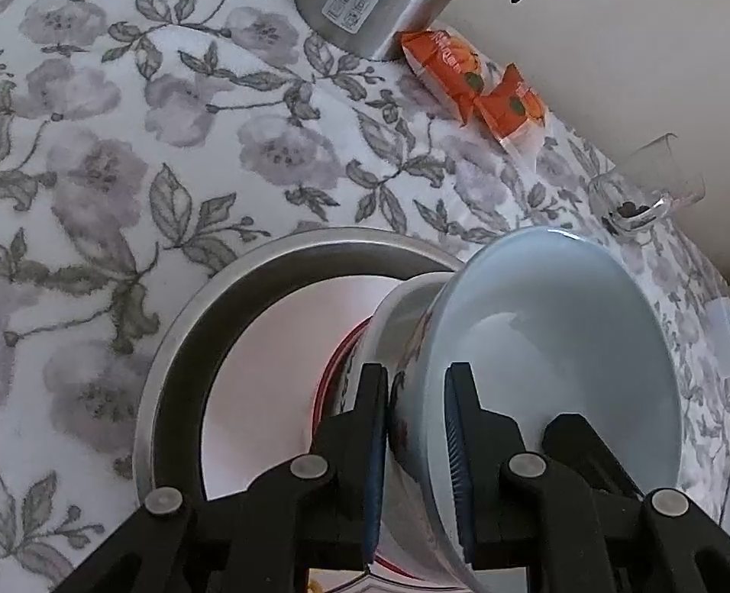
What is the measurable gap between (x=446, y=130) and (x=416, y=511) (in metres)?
0.351

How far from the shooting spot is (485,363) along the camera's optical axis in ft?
0.496

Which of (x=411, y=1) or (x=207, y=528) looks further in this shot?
(x=411, y=1)

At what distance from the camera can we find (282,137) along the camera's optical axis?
30.6 cm

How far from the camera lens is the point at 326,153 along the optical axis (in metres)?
0.319

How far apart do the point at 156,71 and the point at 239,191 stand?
4.37 inches

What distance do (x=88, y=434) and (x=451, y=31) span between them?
16.95 inches

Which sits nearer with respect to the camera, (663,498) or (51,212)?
(663,498)

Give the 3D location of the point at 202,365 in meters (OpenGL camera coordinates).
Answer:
(-0.067, -0.029, -0.183)

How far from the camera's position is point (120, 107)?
0.254m

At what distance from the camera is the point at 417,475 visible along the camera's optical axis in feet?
0.327

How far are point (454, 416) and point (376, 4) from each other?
0.337 meters

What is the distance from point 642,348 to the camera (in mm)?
148

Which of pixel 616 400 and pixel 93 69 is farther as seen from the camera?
pixel 93 69

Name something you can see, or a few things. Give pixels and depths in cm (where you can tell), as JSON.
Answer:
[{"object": "round metal basin", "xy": [170, 381], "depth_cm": 17.4}, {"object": "pale grey-blue bowl", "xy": [560, 343], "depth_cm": 16.0}, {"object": "glass mug", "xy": [659, 183]}]

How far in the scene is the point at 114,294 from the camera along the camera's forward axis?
0.225m

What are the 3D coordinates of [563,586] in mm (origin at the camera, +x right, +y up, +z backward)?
(26, -41, -52)

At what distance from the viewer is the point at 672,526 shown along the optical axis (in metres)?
0.059
